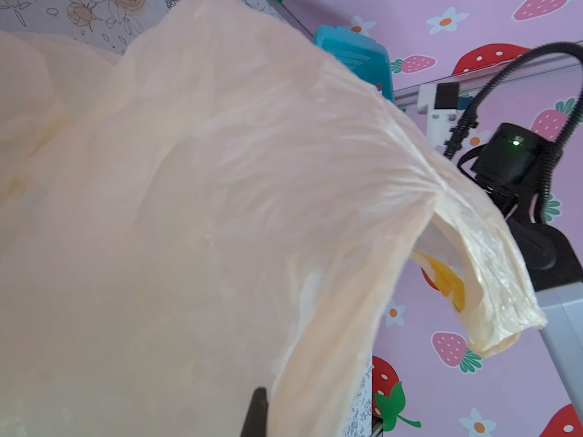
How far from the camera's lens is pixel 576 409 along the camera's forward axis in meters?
0.331

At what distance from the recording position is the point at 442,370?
729 millimetres

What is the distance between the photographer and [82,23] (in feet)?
0.837

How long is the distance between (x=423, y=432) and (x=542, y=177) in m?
0.613

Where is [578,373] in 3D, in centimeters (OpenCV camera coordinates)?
(27.2, 13.8, 32.7)

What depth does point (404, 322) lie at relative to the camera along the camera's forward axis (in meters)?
0.783

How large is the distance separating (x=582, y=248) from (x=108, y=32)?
792mm

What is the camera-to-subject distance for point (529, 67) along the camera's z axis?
67.7 cm

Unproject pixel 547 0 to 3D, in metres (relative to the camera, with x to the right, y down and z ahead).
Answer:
(0.397, -0.317, 0.532)

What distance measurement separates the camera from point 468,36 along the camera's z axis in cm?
61.3

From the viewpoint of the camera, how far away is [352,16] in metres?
0.556

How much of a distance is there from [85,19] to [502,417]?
0.880 m

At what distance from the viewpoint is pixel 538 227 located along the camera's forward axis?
35.9 cm

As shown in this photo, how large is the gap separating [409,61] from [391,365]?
2.095ft

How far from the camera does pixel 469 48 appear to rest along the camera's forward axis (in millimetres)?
647

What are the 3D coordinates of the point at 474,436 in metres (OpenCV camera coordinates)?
(0.372, 0.415, 0.687)
